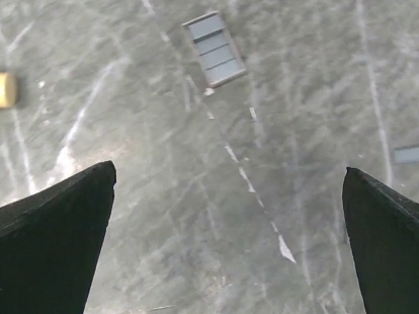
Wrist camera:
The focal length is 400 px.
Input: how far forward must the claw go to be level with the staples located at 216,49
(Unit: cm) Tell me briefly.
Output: 17.1 cm from the fingertips.
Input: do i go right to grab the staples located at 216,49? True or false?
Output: False
